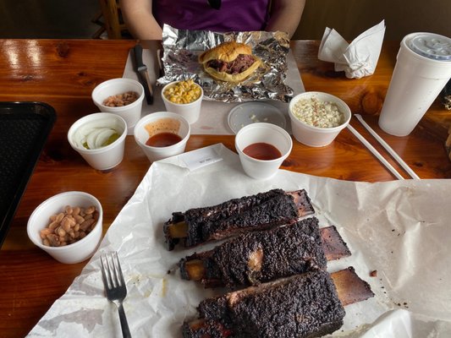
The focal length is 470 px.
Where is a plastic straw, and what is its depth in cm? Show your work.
Position in the image: (387, 148)
Edges: (354, 114), (417, 178)
Size in the image = √((417 − 354)² + (178 − 114)²) = 90 px
True size ≈ 14.8 cm
Distance from the camera = focal length × true size ÷ size in the image = 470 × 14.8 ÷ 90 = 77.3 cm
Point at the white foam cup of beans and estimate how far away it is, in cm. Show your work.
Position in the image: (78, 241)
Edges: (31, 214), (101, 237)
Size in the image = √((101 − 31)² + (237 − 214)²) = 74 px
True size ≈ 10.0 cm
Distance from the camera = focal length × true size ÷ size in the image = 470 × 10.0 ÷ 74 = 63.5 cm
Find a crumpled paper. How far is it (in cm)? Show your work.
Position in the image: (353, 51)
Edges: (318, 55), (381, 47)
Size in the image = √((381 − 318)² + (55 − 47)²) = 64 px
True size ≈ 12.2 cm
Distance from the camera = focal length × true size ÷ size in the image = 470 × 12.2 ÷ 64 = 89.6 cm
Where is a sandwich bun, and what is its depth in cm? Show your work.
Position in the image: (228, 57)
Edges: (199, 61), (261, 61)
Size in the image = 261 − 199 = 62 px
True size ≈ 12.0 cm
Distance from the camera = focal length × true size ÷ size in the image = 470 × 12.0 ÷ 62 = 91.0 cm
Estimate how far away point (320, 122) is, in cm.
79.0
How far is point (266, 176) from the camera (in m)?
0.742
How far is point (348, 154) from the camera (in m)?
0.793
